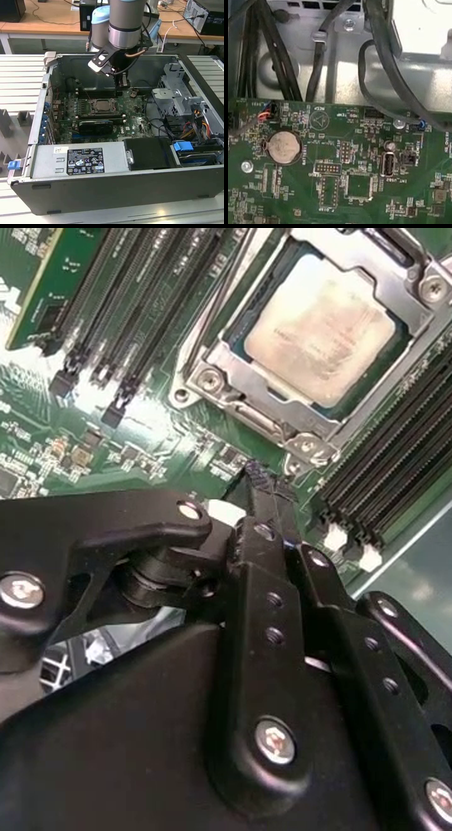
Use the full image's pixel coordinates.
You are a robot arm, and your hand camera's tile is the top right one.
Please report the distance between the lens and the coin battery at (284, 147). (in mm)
Around 211 mm.
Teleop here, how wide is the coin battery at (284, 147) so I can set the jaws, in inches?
roughly 0.8 in
